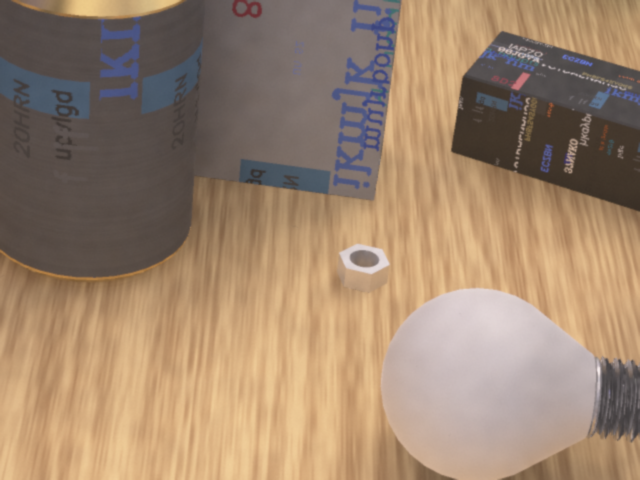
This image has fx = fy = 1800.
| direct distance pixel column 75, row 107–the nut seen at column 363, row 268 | 12.0 centimeters. |
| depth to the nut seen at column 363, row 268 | 63.2 centimeters. |
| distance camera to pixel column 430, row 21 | 80.8 centimeters. |
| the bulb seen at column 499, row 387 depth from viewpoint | 52.2 centimeters. |
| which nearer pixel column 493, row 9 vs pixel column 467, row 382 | Pixel column 467, row 382. |
